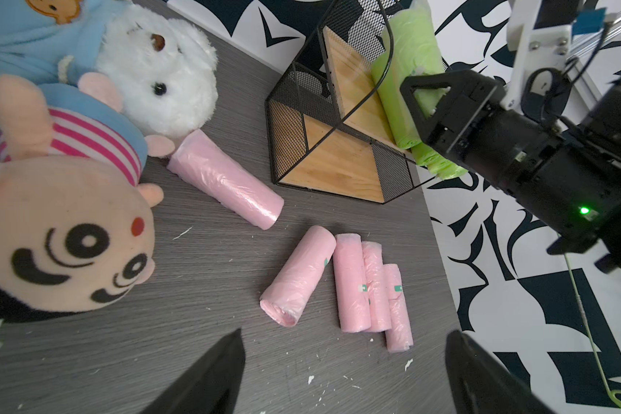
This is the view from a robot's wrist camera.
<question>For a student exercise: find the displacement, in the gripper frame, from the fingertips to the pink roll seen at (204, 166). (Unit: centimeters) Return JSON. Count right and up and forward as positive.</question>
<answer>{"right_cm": -15.7, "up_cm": 0.4, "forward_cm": 21.0}</answer>
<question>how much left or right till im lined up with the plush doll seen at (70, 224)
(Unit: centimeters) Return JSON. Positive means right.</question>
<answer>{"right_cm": -16.7}</answer>
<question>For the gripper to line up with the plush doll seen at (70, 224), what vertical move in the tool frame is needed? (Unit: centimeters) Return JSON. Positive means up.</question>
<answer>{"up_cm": 1.3}</answer>
